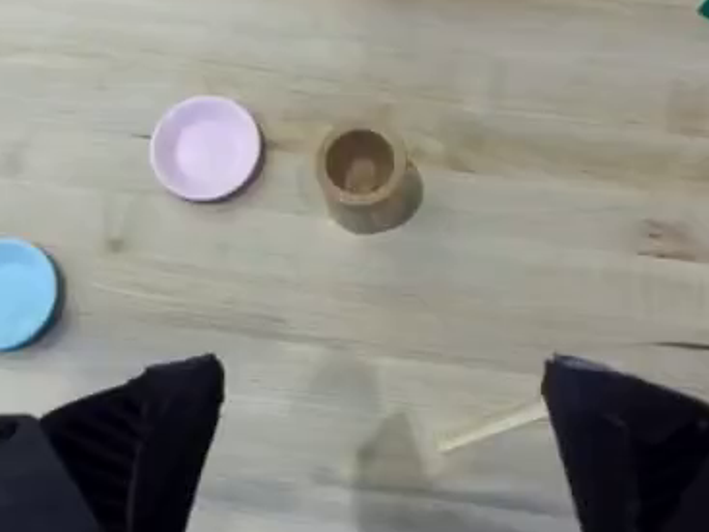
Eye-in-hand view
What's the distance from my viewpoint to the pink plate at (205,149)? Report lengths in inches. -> About 20.0 in
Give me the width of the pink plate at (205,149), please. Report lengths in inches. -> About 3.1 in
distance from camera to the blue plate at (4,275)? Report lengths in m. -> About 0.499 m
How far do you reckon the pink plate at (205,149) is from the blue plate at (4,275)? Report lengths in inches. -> About 6.6 in
